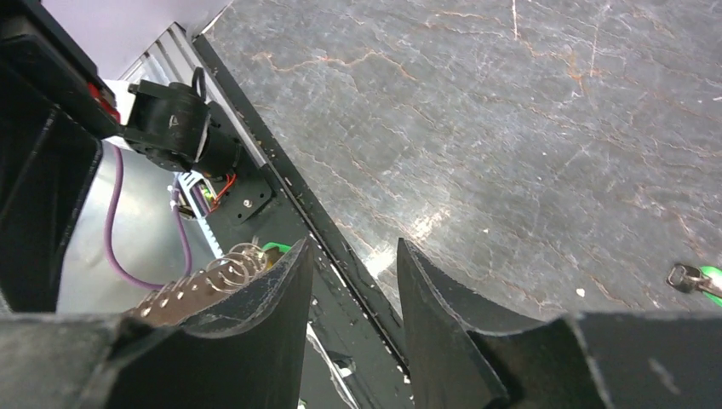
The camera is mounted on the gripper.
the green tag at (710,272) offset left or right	28.9 cm right
